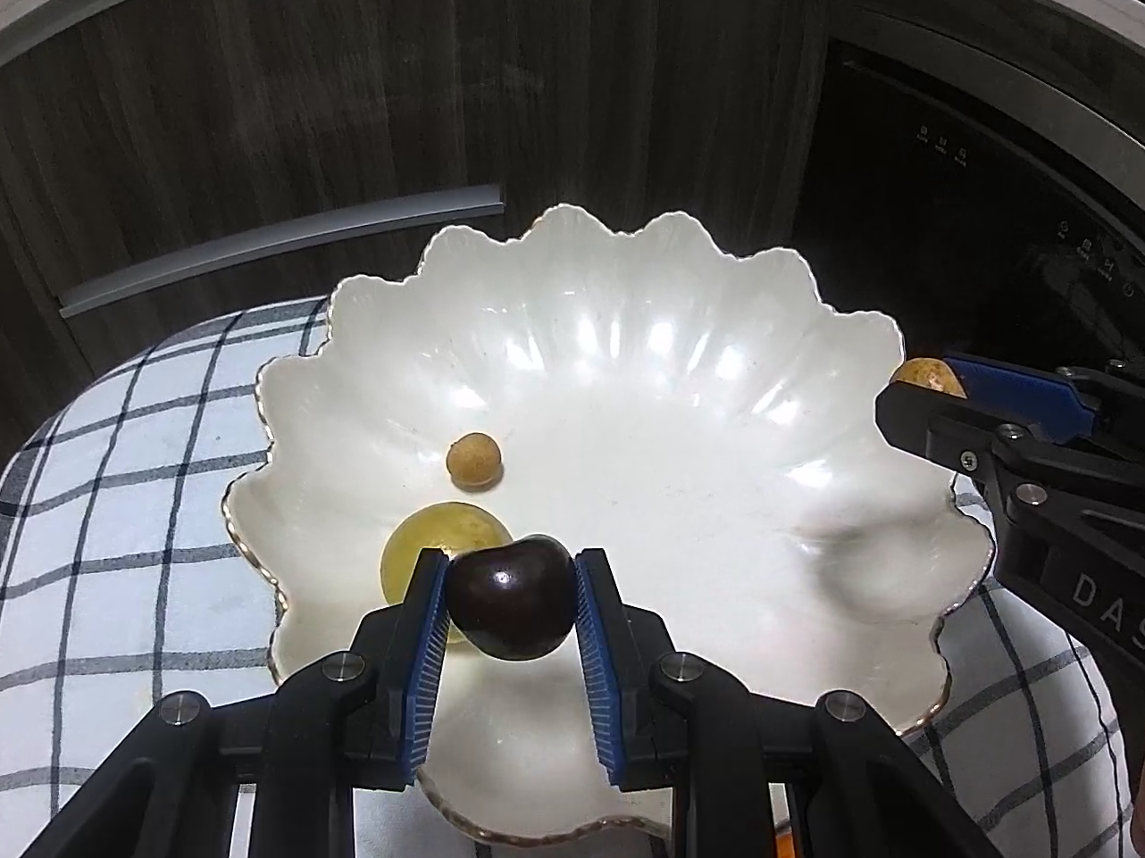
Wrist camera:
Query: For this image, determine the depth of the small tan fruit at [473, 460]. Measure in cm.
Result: 22.7 centimeters, roughly.
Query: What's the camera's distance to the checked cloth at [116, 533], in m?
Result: The camera is 0.223 meters from the checked cloth at [116, 533].
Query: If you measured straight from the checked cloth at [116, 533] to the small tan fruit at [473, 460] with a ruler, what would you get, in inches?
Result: Around 7.5 inches, point to point.
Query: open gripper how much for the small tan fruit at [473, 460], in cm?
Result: About 2.4 centimeters across.
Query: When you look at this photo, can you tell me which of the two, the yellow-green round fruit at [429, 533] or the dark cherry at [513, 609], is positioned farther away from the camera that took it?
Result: The yellow-green round fruit is further.
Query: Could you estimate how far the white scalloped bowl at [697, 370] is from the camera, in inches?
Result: I'd say 10.8 inches.
